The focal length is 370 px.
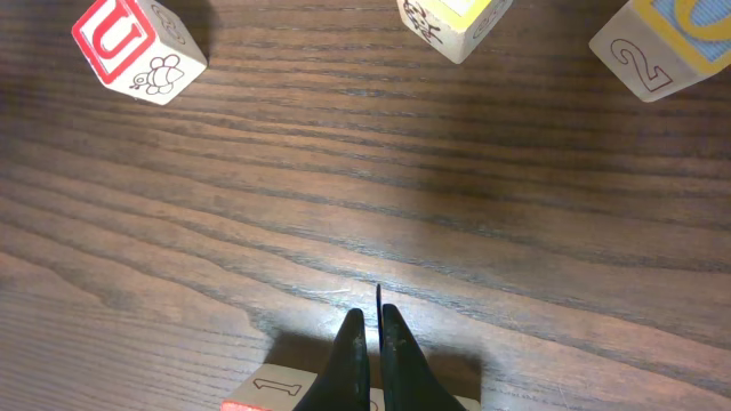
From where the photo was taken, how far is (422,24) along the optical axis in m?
0.128

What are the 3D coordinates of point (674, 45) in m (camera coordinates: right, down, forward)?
(0.084, -0.043, 0.099)

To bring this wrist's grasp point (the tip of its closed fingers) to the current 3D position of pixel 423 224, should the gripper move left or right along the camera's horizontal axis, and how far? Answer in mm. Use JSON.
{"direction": "right", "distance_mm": 24}

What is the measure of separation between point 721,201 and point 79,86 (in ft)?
0.884

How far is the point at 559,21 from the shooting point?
13.1 centimetres

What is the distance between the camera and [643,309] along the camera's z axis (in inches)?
5.04

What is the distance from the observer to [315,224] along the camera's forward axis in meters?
0.154

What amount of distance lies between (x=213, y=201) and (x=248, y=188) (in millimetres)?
18

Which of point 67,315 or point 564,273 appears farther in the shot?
point 67,315

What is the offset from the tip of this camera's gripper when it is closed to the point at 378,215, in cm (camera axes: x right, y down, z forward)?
(0.7, -3.0, 5.3)

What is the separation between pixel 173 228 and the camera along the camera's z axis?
0.555ft

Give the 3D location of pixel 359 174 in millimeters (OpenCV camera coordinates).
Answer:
(-1, -12, 149)

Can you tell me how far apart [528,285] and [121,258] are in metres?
0.181

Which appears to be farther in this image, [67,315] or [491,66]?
[67,315]

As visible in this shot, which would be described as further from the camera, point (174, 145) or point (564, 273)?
point (174, 145)

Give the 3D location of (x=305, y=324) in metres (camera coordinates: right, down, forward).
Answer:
(-0.024, 0.051, 0.156)

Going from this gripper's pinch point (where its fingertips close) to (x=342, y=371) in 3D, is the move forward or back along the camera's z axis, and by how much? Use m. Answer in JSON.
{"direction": "back", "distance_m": 0.031}

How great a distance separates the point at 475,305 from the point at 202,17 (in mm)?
168

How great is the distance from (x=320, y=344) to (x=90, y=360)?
0.398 ft

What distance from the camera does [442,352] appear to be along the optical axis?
14.3cm

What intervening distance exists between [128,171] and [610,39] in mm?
201

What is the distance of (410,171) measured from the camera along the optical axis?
14.5cm

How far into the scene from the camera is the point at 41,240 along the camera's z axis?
0.186 m

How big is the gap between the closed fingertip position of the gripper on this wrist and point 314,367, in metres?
0.072

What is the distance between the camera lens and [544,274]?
0.135 meters
